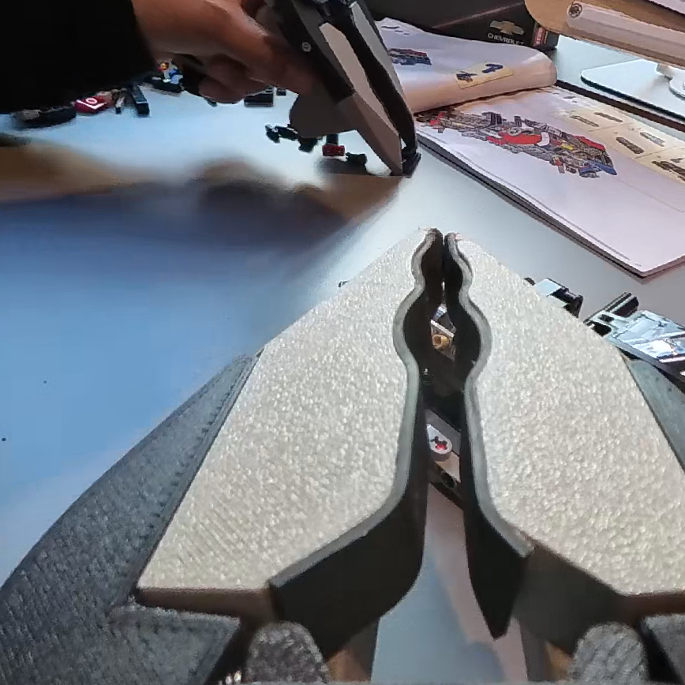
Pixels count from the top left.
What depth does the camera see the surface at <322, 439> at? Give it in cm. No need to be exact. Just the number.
8
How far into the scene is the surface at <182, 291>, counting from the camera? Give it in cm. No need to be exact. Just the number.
32
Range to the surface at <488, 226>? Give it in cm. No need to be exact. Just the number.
37
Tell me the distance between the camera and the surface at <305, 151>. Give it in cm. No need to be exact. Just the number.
44
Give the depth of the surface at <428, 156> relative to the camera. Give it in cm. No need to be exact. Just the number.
44
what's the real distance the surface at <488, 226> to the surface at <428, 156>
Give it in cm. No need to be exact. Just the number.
10
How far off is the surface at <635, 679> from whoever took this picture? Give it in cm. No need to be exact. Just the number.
6
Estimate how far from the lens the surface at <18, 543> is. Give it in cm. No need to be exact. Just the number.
22
